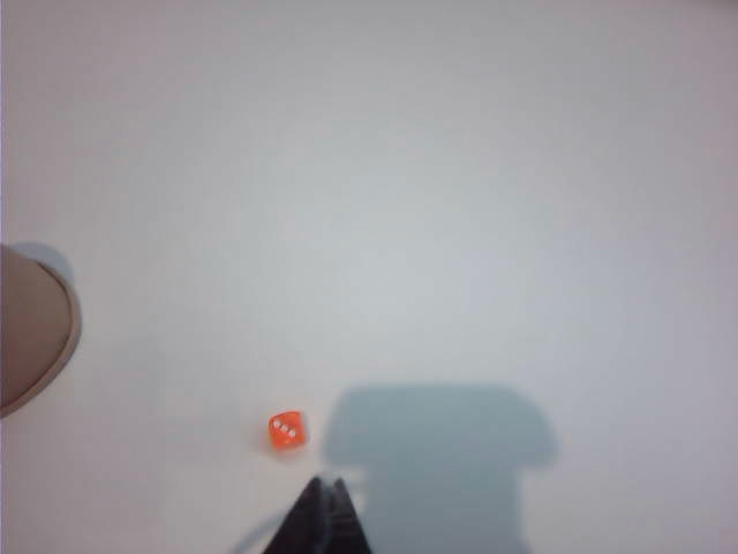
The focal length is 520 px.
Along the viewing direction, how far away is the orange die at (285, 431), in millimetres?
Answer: roughly 195 millimetres
